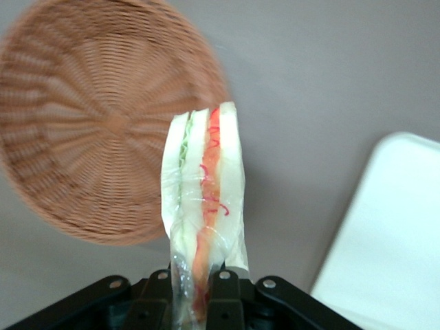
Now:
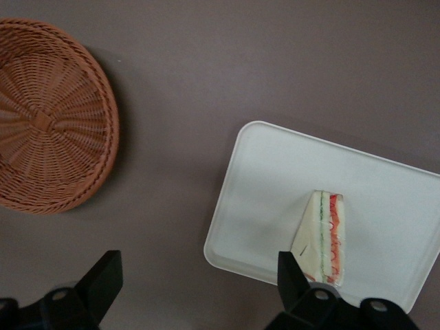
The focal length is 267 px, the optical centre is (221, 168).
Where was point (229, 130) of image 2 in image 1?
[361, 144]
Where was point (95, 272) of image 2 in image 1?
on the gripper
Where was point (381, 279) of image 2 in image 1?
out of view
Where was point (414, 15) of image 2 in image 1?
out of view
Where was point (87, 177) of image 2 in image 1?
hidden
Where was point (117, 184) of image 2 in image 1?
hidden
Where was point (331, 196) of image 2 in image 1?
out of view
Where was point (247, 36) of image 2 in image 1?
[401, 17]
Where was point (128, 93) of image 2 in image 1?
[228, 90]
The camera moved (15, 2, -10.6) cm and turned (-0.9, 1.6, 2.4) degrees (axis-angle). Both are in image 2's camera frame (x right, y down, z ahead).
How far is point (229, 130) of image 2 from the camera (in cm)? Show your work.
In image 1: (361, 144)
Lens distortion: small
Corrected for the turn = (361, 144) rotated by (0.9, -1.6, -2.4) degrees = (351, 135)
Parallax in x = 351 - 229 = 122 px
Pixels from centre = 351 - 221 = 130 px
Depth = (focal length · move right - pixels from centre · move ahead) / parallax = (267 · 15 - 130 · (-10.6)) / 122 = (4005 - (-1378)) / 122 = 5383 / 122 = 44.1 cm
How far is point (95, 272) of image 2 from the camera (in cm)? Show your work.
In image 1: it moves with the camera, so can't triangulate
Depth by eye ≈ 12.1 cm
